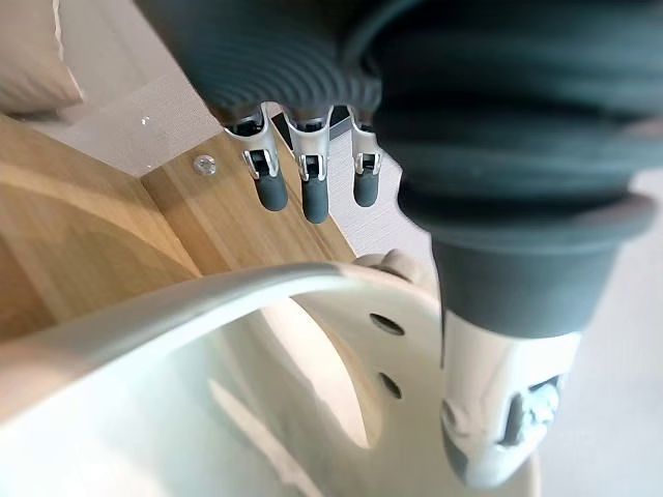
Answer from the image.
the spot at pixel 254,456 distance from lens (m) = 0.114
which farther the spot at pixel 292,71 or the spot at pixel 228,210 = spot at pixel 228,210
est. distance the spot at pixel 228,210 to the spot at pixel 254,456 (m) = 0.111
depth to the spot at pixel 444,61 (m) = 0.047
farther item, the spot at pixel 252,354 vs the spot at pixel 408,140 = spot at pixel 252,354
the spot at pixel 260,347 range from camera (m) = 0.129
